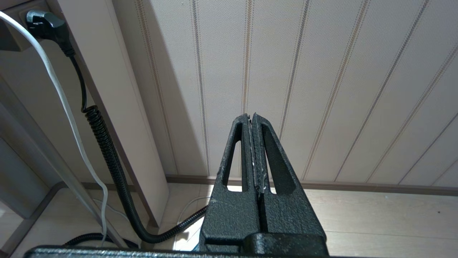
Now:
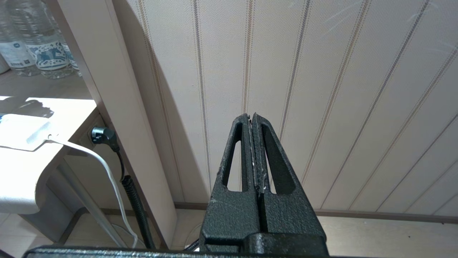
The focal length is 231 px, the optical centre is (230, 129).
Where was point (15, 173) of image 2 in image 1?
out of view
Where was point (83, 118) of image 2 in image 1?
out of view
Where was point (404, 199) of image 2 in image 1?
[434, 166]
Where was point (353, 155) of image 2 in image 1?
[378, 105]
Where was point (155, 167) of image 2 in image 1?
[138, 120]
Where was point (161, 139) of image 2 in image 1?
[146, 86]
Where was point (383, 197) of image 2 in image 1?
[409, 164]
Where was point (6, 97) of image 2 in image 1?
out of view
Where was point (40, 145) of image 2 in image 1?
out of view
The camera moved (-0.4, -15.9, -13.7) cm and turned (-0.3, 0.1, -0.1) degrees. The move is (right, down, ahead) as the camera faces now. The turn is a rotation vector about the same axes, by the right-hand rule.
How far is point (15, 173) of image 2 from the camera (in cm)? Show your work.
In image 1: out of view, so can't triangulate
Depth by eye ≈ 33.7 cm
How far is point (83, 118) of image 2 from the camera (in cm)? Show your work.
In image 1: out of view, so can't triangulate
Depth by eye ≈ 42.3 cm
